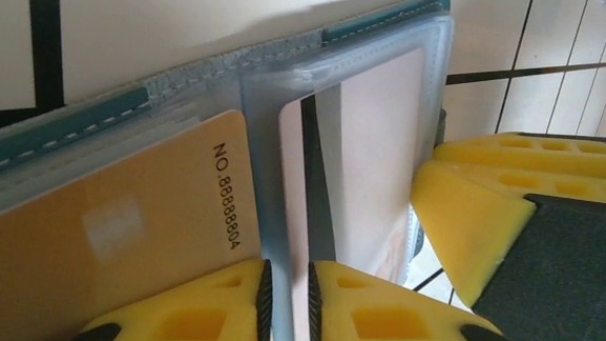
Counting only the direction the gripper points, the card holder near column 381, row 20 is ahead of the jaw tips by 45 mm.
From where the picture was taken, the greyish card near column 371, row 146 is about 111 mm away.
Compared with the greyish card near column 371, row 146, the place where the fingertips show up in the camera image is lower.
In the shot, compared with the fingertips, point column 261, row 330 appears lower.
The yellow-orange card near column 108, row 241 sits 65 mm from the camera.
